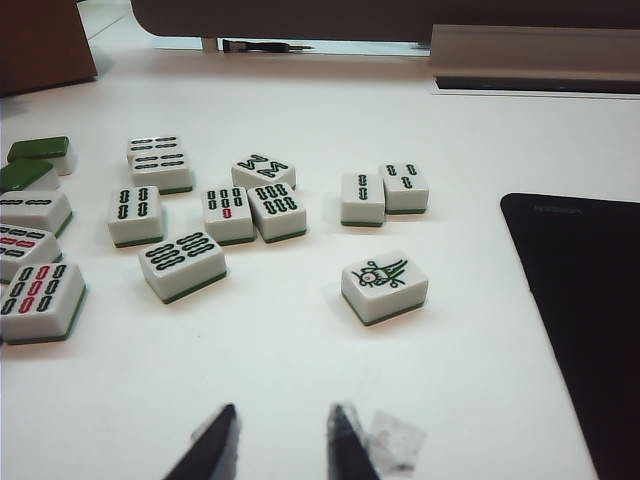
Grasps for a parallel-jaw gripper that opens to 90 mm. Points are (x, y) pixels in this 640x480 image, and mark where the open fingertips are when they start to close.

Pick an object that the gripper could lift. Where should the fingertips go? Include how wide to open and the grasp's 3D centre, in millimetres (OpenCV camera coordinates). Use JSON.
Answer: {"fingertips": [[327, 204], [431, 193]], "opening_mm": 88, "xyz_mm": [42, -34, 365]}

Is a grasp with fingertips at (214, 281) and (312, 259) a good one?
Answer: No

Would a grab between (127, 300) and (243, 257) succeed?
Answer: Yes

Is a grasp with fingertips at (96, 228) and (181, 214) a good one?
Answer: Yes

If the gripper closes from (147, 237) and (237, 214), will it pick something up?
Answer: No

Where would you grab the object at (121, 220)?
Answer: [[98, 227], [180, 217]]

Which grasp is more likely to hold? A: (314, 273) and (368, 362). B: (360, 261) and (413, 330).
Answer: B

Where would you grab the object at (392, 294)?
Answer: [[350, 259], [424, 334]]

